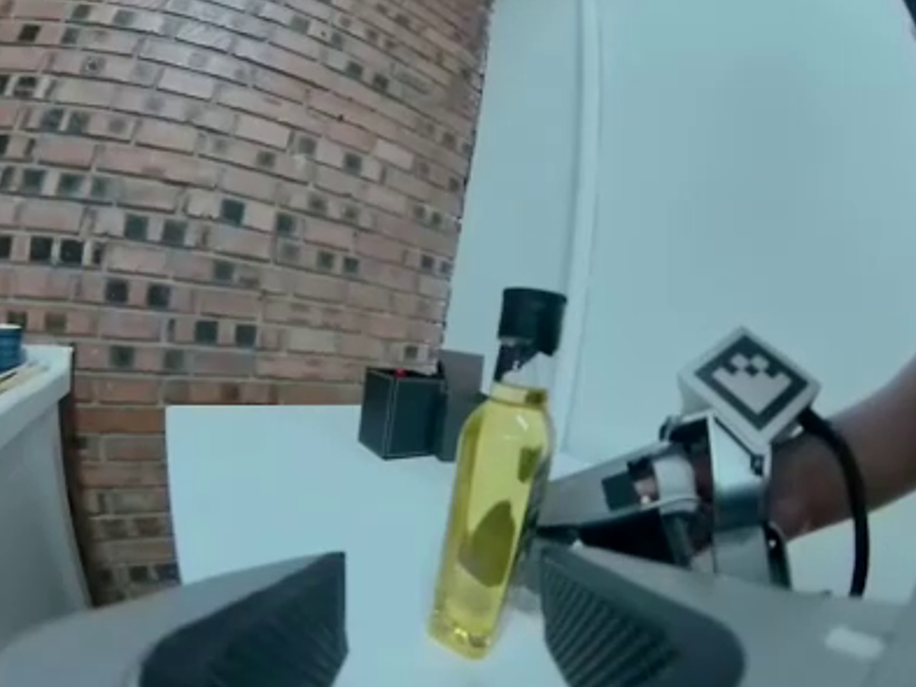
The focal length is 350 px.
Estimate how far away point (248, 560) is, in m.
0.219
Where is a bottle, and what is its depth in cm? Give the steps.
Location: (504, 450)
Endpoints: (458, 466), (545, 480)
Apparent span = sqrt((545 - 458)^2 + (480 - 466)^2) = 88 px
Physical span: about 4.1 cm
Depth = focal length * physical span / apparent span = 350 * 4.1 / 88 = 16.3 cm
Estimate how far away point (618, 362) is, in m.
0.585
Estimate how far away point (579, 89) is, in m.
0.625
